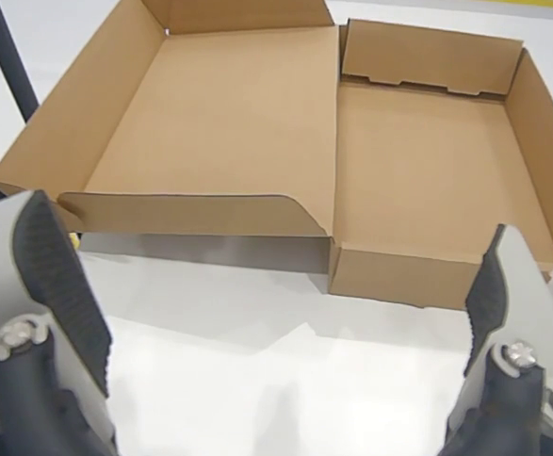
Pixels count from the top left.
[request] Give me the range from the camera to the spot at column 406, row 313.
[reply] approximately 36.3 centimetres
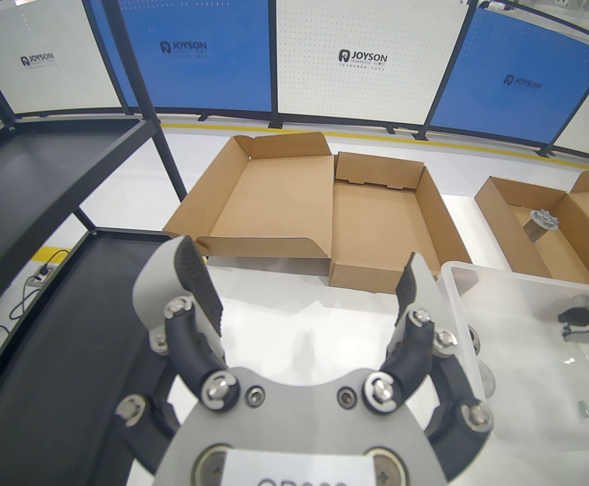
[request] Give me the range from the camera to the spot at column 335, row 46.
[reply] approximately 161.8 centimetres
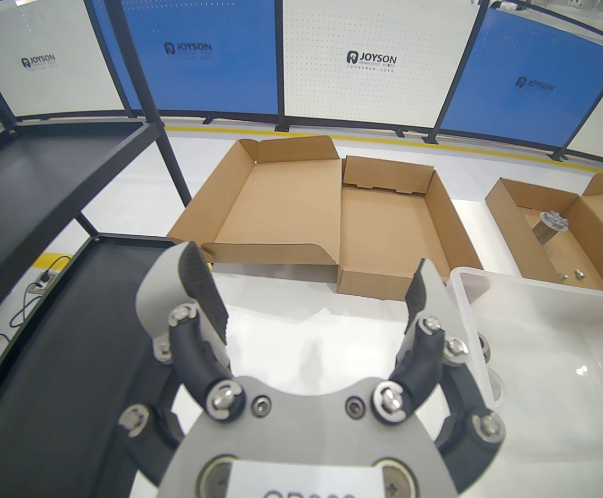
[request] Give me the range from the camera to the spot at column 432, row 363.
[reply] approximately 6.9 centimetres
